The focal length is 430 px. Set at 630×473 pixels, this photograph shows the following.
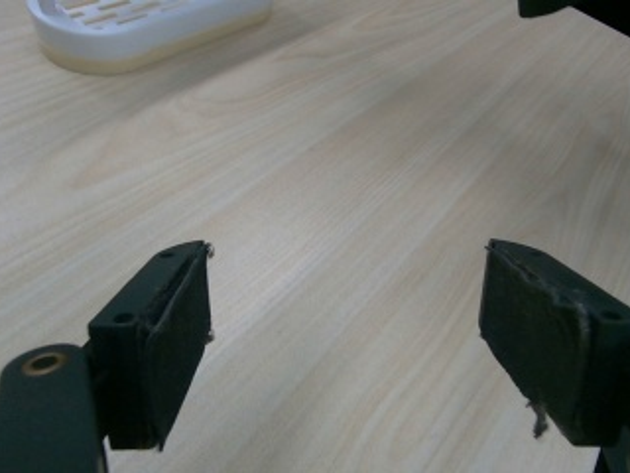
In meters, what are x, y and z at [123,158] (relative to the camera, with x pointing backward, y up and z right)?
(-0.205, 0.038, -0.093)

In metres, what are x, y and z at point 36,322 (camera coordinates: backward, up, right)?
(-0.151, -0.031, -0.100)

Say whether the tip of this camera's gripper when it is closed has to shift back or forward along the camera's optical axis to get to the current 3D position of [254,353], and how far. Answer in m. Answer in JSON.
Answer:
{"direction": "forward", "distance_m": 0.048}

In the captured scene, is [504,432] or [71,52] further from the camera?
[71,52]

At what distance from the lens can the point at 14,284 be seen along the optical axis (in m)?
0.157

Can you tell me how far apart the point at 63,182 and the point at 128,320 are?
0.510 ft

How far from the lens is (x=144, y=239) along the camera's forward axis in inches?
7.14

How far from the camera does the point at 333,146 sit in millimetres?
242

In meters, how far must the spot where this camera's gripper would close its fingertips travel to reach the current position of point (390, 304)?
0.082

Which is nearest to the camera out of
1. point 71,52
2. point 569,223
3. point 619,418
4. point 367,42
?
point 619,418

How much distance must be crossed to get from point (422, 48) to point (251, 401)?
0.297 meters

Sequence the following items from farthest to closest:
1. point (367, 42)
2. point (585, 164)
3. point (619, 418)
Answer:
point (367, 42) → point (585, 164) → point (619, 418)

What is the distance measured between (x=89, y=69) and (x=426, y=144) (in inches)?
7.82

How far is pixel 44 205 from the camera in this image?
18.0cm

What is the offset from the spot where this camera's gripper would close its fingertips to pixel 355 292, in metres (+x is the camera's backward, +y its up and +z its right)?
(-0.075, -0.018, 0.008)

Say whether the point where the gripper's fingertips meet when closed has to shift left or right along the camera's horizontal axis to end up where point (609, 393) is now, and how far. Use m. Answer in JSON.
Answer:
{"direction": "right", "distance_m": 0.037}

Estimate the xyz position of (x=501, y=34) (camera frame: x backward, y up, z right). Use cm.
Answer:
(-38.1, 18.1, 16.7)

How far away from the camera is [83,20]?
243mm

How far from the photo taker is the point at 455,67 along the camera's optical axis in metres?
0.329

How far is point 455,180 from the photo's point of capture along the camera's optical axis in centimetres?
24.9

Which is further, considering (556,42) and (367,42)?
(556,42)

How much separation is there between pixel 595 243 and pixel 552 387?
210 millimetres

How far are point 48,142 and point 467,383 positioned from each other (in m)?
0.218

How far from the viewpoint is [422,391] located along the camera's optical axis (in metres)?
0.168

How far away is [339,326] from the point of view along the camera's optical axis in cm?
17.6

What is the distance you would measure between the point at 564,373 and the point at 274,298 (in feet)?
0.397

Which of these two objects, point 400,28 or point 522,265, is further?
point 400,28
